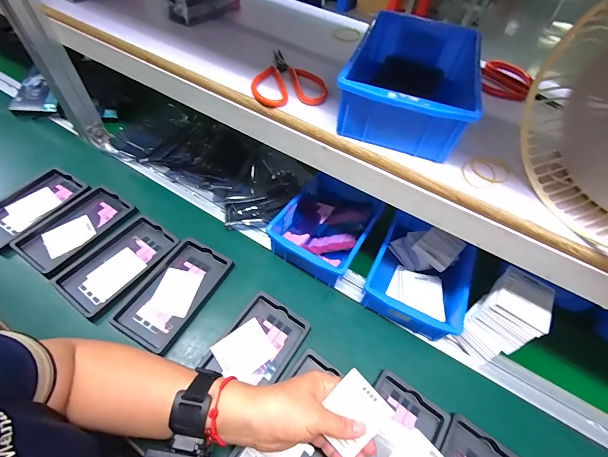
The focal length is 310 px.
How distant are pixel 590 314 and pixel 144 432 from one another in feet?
2.02

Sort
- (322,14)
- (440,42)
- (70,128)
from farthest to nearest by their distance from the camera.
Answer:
(70,128), (322,14), (440,42)

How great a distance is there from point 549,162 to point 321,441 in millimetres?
369

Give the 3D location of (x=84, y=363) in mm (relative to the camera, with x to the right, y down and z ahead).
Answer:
(-222, 136, 314)

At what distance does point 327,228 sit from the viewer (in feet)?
1.66

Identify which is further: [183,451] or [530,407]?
[530,407]

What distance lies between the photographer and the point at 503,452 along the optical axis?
0.36 meters

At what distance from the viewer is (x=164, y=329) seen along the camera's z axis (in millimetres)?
420

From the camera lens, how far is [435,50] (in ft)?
1.32

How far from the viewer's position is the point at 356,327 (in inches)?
17.94

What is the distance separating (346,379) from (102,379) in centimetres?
24.2

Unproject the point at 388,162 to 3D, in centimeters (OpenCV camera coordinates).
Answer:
(8.8, -6.8, 32.4)

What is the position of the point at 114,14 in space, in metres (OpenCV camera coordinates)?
(-0.305, -0.345, 0.500)

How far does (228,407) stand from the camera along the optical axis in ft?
0.96

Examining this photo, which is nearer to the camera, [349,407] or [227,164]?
[349,407]

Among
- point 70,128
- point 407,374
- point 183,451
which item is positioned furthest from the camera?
point 70,128

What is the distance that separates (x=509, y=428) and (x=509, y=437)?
10mm

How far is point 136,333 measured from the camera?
16.33 inches

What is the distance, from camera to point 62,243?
1.608 feet

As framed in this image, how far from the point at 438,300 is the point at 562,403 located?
19.7 centimetres

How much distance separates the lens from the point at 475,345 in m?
0.42

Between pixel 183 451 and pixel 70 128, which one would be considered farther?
pixel 70 128

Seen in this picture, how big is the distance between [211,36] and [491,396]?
63.8cm
